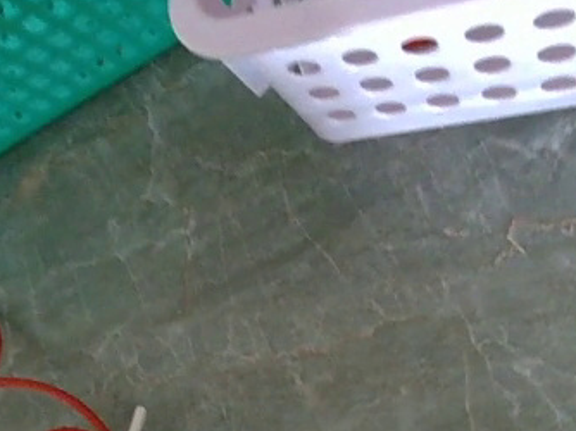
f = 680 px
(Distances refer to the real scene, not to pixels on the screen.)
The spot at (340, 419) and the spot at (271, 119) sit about 106 millimeters from each other.
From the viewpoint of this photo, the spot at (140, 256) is 244 millimeters away.
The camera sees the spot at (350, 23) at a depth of 140 millimeters.
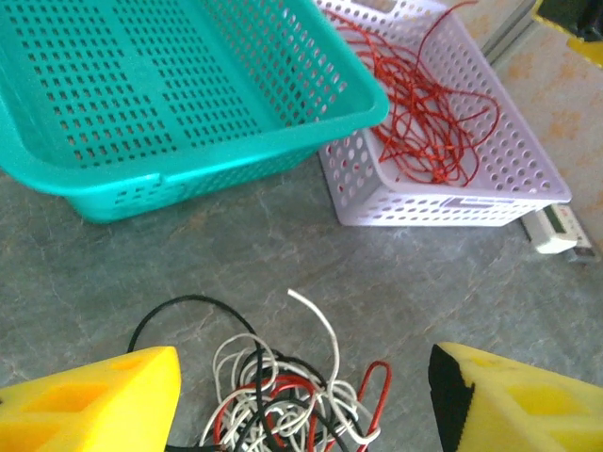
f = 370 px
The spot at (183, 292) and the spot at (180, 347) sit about 39 millimeters from each other.
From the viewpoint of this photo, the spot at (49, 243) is 245 millimeters away.
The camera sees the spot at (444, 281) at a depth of 371 millimeters.
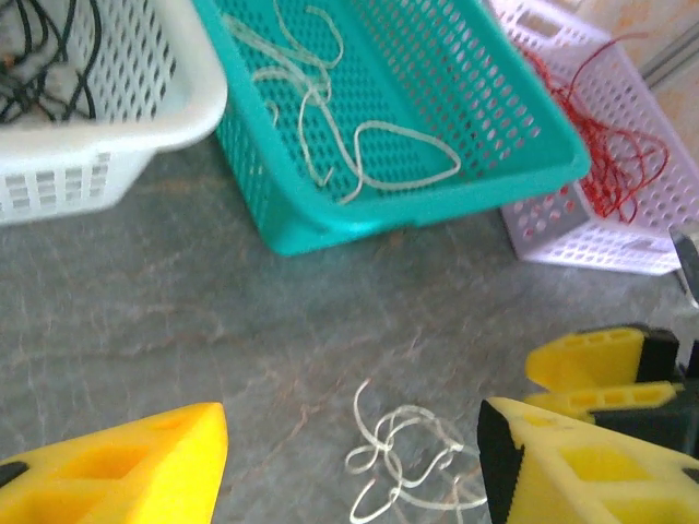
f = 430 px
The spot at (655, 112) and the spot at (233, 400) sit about 580 millimeters from each other.
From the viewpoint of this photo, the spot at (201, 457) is 83 millimeters away.
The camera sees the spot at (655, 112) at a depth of 515 millimeters.
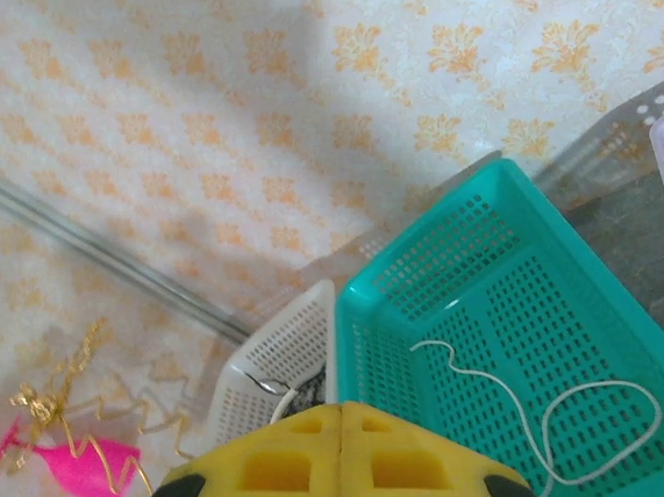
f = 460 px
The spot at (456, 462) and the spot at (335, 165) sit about 510 millimeters from each other.
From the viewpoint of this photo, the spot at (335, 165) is 558 millimeters away.
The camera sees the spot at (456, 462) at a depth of 66 millimeters.
